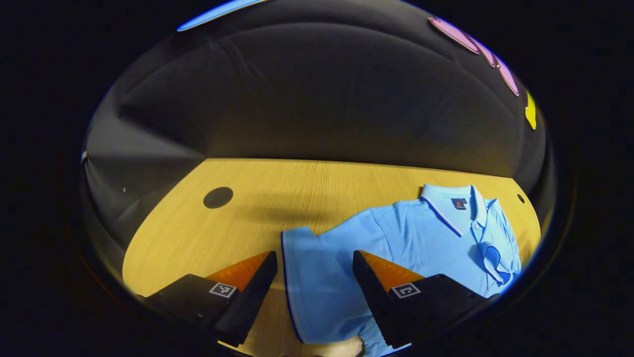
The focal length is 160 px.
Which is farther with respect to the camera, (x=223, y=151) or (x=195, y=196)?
(x=223, y=151)

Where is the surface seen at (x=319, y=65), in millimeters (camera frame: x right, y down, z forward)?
(-1, -150, 135)

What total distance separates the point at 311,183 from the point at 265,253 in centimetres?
15.2

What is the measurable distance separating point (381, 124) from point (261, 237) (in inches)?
9.53

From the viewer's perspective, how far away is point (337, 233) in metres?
0.18

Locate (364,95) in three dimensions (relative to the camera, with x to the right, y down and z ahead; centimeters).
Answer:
(5.7, -12.8, 17.5)

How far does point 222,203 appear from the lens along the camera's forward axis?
0.21 metres

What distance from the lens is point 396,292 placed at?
0.06 m

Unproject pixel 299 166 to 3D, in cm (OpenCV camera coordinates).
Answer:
(-3.9, -3.2, 29.3)

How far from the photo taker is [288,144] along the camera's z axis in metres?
0.26

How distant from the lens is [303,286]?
0.12m

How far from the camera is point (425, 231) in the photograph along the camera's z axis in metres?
0.17

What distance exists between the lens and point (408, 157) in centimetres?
27.7

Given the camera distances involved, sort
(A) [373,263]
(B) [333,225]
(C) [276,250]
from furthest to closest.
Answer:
(B) [333,225] > (C) [276,250] > (A) [373,263]

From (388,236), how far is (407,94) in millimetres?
210

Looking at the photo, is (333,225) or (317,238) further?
(333,225)

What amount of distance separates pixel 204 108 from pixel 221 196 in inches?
6.54

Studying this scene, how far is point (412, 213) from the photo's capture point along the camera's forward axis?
19.9 centimetres

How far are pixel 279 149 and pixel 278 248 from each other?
19.1cm

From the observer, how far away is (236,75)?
0.451 ft

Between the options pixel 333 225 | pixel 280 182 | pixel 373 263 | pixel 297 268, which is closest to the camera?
pixel 373 263

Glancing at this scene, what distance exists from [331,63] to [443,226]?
28.5cm

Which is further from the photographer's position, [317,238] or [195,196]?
[195,196]
